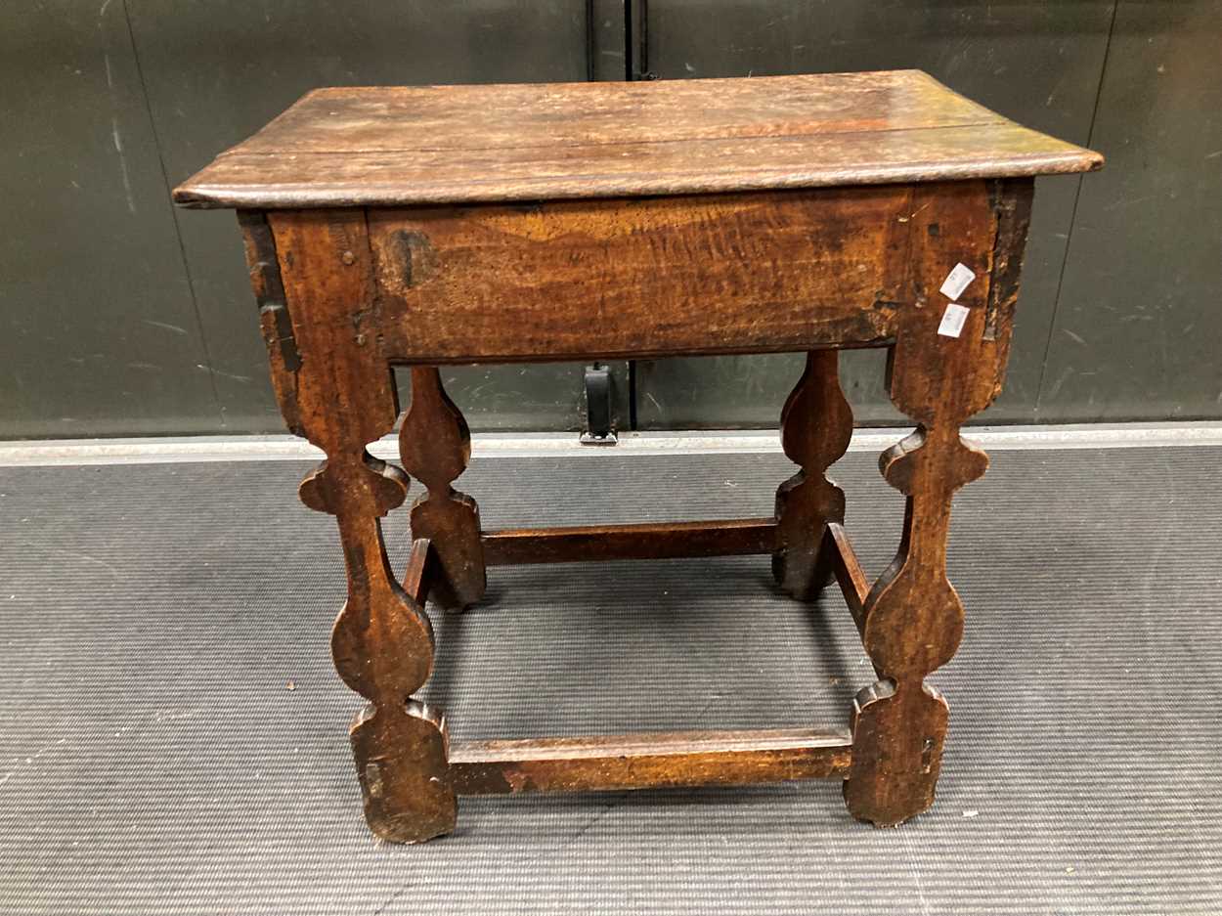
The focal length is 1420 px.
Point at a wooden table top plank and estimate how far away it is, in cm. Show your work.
Pixel: (622, 145)
Opposite edges: (175, 196), (1091, 152)
Size in pixels = √((1091 − 175)² + (196 − 152)²) = 917 px
Actual size ≈ 58.2 cm
Depth = focal length × actual size / size in pixels = 1420 × 58.2 / 917 = 90.1 cm
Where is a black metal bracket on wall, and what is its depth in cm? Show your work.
Pixel: (599, 407)
Opposite edges: (599, 363), (599, 445)
Size in pixels = 445 − 363 = 82 px
Actual size ≈ 9.0 cm
Depth = focal length × actual size / size in pixels = 1420 × 9.0 / 82 = 155.9 cm
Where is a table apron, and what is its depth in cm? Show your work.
Pixel: (641, 278)
Opposite edges: (374, 284), (905, 263)
Size in pixels = √((905 − 374)² + (284 − 263)²) = 531 px
Actual size ≈ 31.9 cm
Depth = focal length × actual size / size in pixels = 1420 × 31.9 / 531 = 85.3 cm
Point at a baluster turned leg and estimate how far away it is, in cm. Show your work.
Pixel: (928, 488)
Opposite edges: (889, 824), (967, 185)
Size in pixels = √((967 − 889)² + (824 − 185)²) = 644 px
Actual size ≈ 42.8 cm
Depth = focal length × actual size / size in pixels = 1420 × 42.8 / 644 = 94.4 cm
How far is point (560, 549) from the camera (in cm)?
126.9
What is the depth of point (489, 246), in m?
0.840
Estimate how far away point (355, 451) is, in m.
0.903
